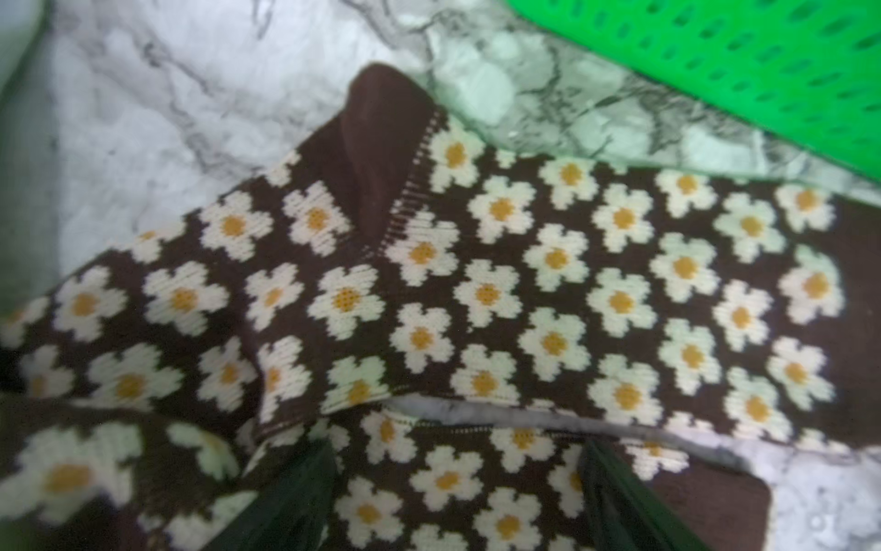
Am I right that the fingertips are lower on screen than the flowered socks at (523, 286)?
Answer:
yes
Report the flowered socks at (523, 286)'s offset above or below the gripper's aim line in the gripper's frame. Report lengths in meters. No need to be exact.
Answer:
up 0.04 meters
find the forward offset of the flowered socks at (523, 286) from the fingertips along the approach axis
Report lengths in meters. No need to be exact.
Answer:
0.02 meters
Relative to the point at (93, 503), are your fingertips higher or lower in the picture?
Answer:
higher
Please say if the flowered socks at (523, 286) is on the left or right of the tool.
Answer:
right
